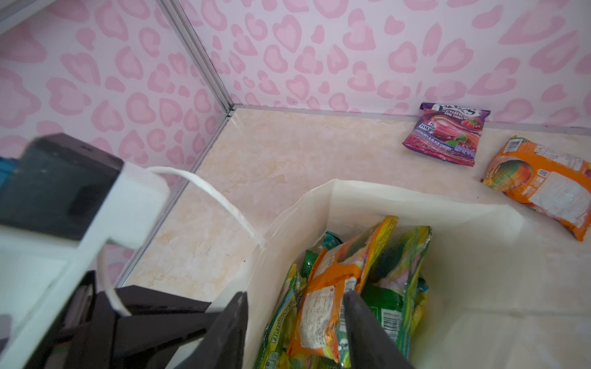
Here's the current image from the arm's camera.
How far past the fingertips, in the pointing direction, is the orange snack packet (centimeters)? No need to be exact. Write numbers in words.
Nine centimetres.
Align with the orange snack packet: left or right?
Right.
